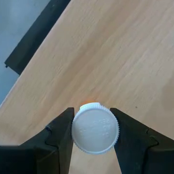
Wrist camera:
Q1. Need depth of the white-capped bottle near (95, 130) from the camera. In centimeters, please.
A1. Its depth is about 8.2 centimeters.

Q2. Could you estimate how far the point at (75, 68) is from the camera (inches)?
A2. Estimated at 5.6 inches.

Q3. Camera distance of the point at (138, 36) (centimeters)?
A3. I'd say 14.4 centimeters.

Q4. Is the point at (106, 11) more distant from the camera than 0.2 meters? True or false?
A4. False.

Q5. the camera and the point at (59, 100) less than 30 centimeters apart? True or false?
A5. True.

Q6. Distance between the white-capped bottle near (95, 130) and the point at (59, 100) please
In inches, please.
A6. About 2.6 inches.

